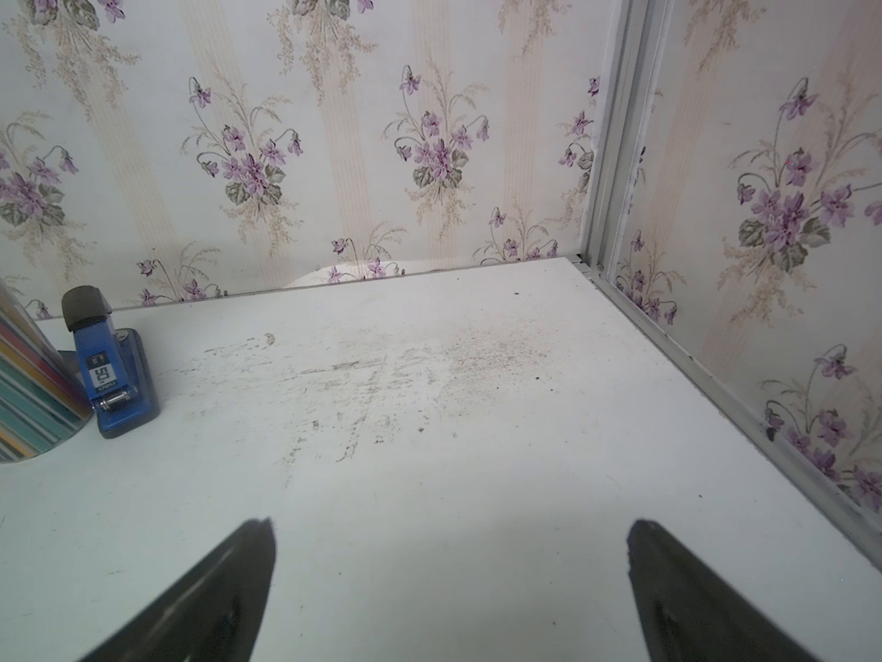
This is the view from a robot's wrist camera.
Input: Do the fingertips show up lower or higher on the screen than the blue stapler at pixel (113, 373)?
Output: In the photo, the fingertips appear lower than the blue stapler at pixel (113, 373).
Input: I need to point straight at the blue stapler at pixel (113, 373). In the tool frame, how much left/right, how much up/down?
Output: In the gripper's frame, pointing the fingers straight at the blue stapler at pixel (113, 373) calls for a shift of 0.25 meters left and 0.06 meters down.
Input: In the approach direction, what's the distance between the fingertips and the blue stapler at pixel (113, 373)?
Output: Roughly 0.17 meters ahead of the tips.
